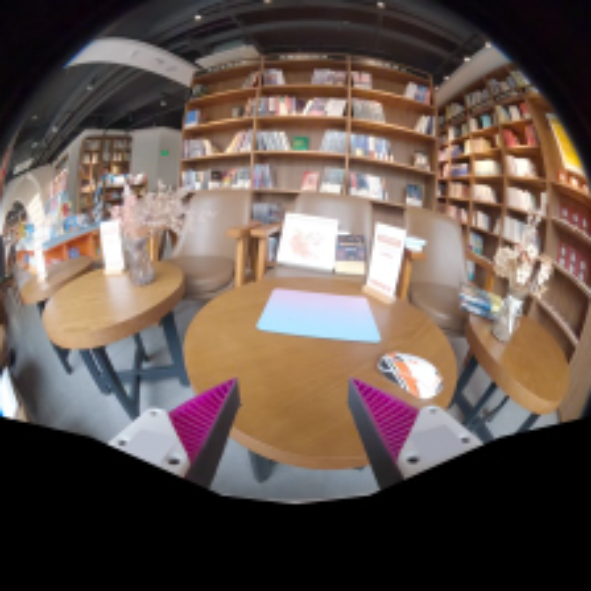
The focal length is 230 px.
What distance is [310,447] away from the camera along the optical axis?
0.242 m

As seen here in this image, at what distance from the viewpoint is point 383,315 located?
1.840 feet

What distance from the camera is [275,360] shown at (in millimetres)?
392

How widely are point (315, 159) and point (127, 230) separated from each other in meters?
2.004

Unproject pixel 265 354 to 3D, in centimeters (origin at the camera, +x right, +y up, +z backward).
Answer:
(-5.5, -10.8, -40.4)

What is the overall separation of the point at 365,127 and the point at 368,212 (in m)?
1.214

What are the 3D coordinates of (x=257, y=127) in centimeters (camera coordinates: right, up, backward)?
(-36.0, 155.7, -172.0)

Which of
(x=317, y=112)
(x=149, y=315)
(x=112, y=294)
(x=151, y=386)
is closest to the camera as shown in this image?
(x=149, y=315)

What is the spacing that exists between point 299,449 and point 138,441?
0.229m

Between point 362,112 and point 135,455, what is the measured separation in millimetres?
2259

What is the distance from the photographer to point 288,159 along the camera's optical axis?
80.66 inches

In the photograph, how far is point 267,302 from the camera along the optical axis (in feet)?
1.918

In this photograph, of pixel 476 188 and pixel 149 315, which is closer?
pixel 149 315

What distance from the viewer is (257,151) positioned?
179.6 centimetres

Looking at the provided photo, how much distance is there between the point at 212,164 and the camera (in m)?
2.095

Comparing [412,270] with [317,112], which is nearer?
[412,270]

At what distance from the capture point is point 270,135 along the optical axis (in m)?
1.729

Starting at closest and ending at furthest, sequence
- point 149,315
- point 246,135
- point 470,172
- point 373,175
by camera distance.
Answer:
point 149,315 → point 246,135 → point 373,175 → point 470,172

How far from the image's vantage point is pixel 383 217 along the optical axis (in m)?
2.129

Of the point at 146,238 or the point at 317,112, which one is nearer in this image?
the point at 146,238

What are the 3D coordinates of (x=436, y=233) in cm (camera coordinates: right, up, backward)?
(81.5, 35.4, -112.3)

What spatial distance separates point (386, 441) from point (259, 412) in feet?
0.816

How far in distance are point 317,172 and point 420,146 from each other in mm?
1155
